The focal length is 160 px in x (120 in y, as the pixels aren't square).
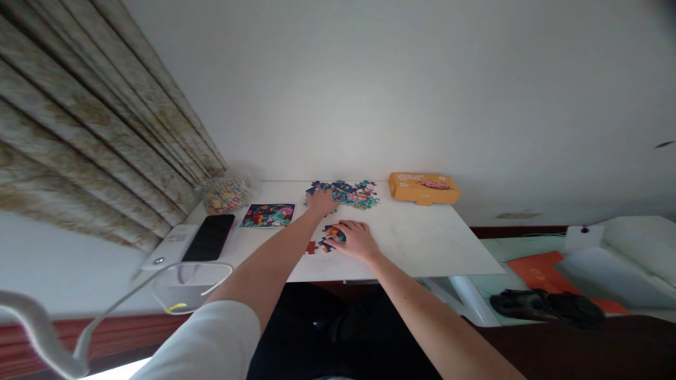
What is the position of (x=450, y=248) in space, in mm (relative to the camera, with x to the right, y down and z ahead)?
(323, 216, 461)

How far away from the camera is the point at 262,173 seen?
0.758 m

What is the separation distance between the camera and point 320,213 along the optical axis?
468mm

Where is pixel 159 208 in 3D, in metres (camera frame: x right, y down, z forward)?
(-0.439, 0.060, 0.411)

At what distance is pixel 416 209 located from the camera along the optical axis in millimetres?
588

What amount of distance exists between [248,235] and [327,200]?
0.261m

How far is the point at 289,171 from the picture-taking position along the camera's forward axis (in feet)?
2.506

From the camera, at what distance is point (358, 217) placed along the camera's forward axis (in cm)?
55.0

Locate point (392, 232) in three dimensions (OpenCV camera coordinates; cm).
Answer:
(17.9, 17.3, 50.8)

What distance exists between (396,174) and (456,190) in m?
0.220

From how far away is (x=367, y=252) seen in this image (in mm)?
403

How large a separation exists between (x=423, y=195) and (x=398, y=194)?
94 millimetres

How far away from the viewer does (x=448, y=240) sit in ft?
1.594

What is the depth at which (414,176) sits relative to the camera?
64.1 centimetres

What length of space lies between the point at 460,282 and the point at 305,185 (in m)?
0.784

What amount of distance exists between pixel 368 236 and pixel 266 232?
293 mm

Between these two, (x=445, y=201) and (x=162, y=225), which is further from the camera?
(x=445, y=201)

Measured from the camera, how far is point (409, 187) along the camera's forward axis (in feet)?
1.969

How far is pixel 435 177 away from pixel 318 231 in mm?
517

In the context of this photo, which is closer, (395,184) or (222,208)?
(222,208)
